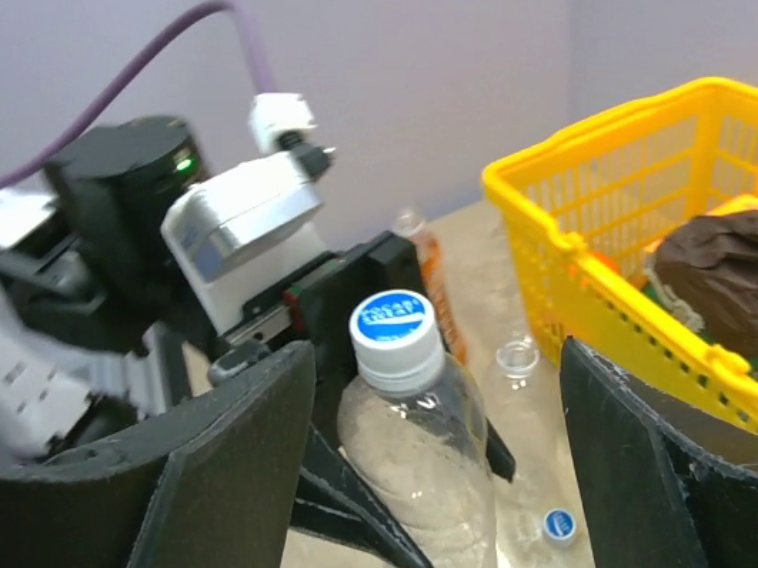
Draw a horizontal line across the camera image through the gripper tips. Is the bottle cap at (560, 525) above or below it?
Below
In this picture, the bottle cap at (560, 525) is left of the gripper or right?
Right
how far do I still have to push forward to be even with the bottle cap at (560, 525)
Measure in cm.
7.4 cm
